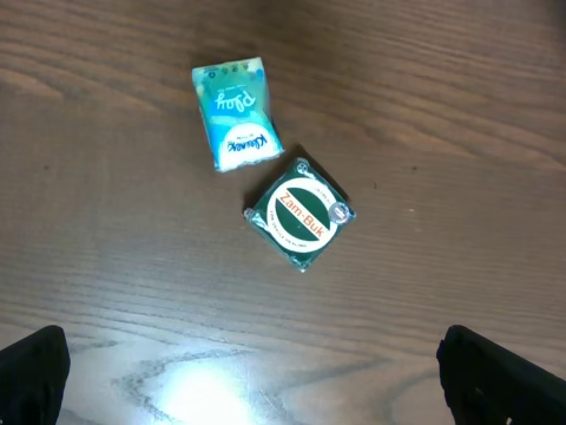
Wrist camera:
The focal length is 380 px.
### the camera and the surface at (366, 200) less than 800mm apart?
yes

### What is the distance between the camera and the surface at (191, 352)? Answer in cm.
Estimated at 29.9cm.

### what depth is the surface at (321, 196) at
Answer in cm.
29.5cm or so.

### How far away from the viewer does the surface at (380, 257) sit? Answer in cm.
Estimated at 33.1cm.

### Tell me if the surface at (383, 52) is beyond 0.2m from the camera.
yes

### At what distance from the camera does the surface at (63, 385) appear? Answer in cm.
Estimated at 9.3cm.

